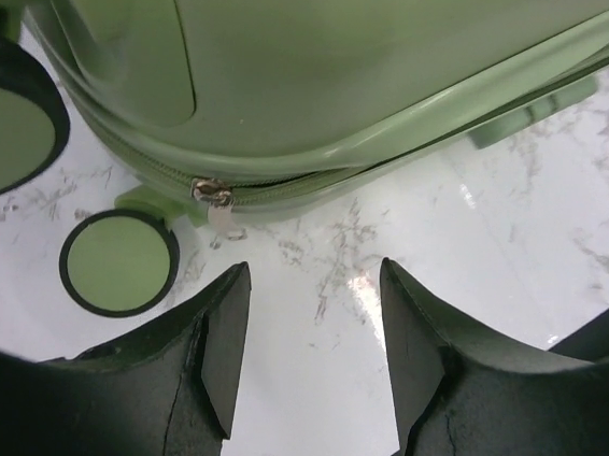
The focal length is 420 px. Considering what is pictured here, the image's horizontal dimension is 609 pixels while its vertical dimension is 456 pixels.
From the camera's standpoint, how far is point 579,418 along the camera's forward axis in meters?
0.040

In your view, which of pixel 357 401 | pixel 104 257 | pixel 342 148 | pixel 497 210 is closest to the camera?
pixel 342 148

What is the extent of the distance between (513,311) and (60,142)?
28.2 cm

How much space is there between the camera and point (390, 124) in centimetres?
14.2

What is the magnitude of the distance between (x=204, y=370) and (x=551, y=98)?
207 millimetres

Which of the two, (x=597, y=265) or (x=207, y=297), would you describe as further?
(x=597, y=265)

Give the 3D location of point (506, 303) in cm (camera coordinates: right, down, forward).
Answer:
(13.8, 5.2, 28.3)

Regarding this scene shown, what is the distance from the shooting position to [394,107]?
138mm

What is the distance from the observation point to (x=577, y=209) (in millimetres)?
305

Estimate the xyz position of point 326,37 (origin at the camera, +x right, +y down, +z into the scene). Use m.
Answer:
(0.005, -0.045, 0.098)

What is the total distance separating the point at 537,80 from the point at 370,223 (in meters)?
0.142

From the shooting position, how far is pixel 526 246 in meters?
0.294

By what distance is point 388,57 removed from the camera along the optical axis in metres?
0.112

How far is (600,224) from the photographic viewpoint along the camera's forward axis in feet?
1.002

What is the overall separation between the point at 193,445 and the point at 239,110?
8.2 centimetres

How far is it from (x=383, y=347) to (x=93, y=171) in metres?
0.215

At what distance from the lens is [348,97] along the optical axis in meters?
0.120

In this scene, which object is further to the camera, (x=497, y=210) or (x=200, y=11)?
(x=497, y=210)

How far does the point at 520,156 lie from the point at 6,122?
0.315 meters

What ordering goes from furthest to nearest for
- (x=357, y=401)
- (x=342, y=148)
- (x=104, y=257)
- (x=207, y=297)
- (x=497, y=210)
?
(x=497, y=210) → (x=357, y=401) → (x=104, y=257) → (x=342, y=148) → (x=207, y=297)

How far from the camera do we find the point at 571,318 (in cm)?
28.7

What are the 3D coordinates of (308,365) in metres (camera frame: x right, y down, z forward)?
(0.002, 0.084, 0.260)

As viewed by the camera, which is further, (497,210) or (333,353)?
(497,210)
